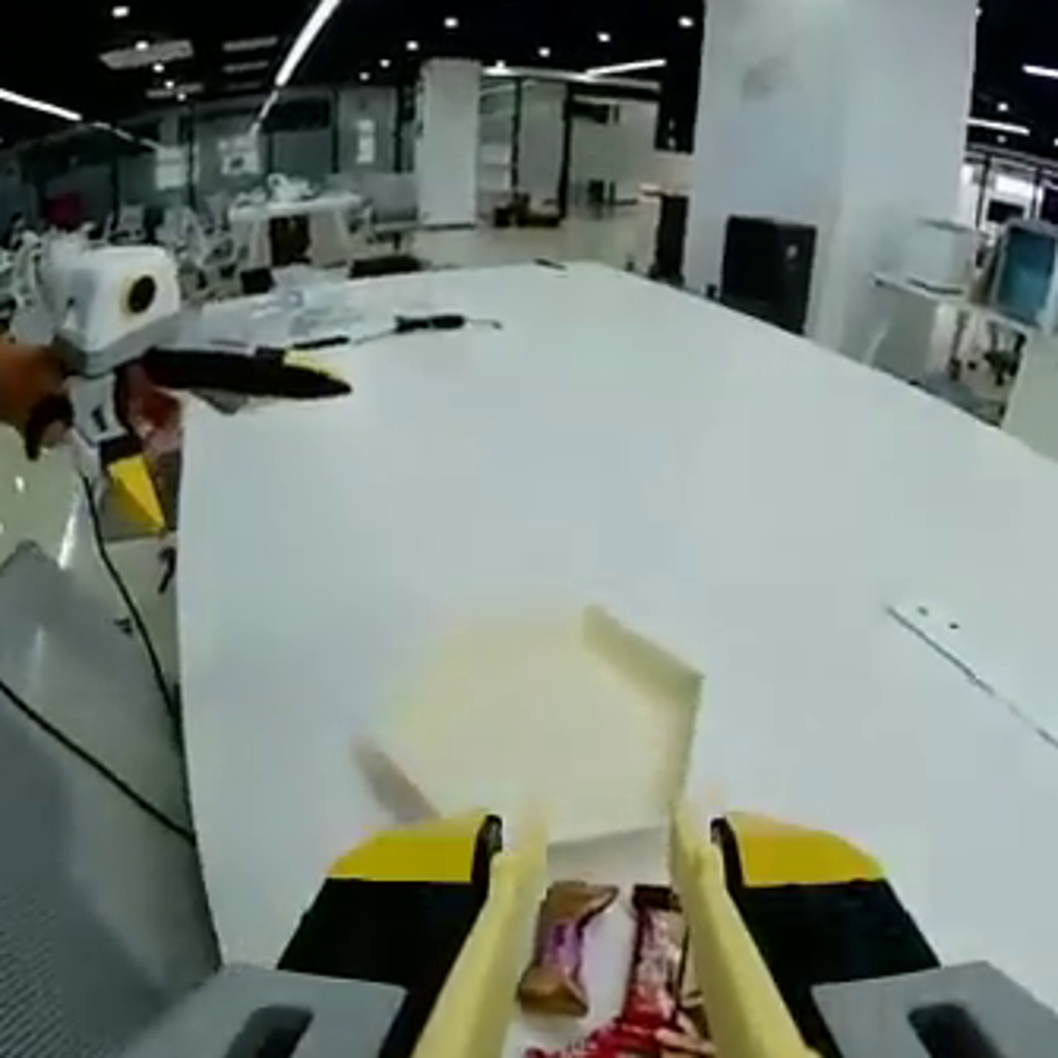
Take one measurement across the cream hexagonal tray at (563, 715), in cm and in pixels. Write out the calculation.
Physical size ≈ 19.3 cm
Opposite edges: (407, 683), (687, 751)
Size in pixels = √((687 − 407)² + (751 − 683)²) = 288 px
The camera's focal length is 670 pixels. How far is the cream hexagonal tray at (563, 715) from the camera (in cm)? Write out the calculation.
Distance = focal length × physical size ÷ size in pixels = 670 × 19.3 ÷ 288 = 44.9 cm
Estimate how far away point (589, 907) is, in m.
0.307
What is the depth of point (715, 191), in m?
3.146
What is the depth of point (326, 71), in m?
5.042
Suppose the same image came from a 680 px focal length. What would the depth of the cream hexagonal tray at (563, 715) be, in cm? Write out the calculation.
Distance = focal length × physical size ÷ size in pixels = 680 × 19.3 ÷ 288 = 45.6 cm
